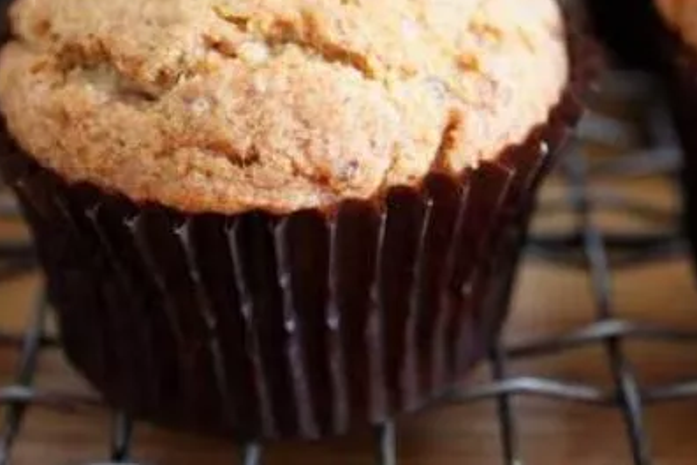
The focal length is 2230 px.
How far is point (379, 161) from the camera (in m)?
0.24
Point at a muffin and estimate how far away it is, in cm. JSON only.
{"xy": [280, 143], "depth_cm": 23.9}
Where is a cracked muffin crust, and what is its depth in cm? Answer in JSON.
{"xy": [280, 43], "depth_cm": 24.9}
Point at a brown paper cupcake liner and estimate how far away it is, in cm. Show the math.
Position in the image: (282, 289)
Endpoints: (50, 289), (509, 284)
Size in pixels = sqrt((509 - 50)^2 + (289 - 284)^2) = 459 px
True size ≈ 5.3 cm
Distance = focal length * true size / size in pixels = 2230 * 5.3 / 459 = 25.7 cm
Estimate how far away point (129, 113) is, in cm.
24.5
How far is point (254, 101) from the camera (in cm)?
24.2
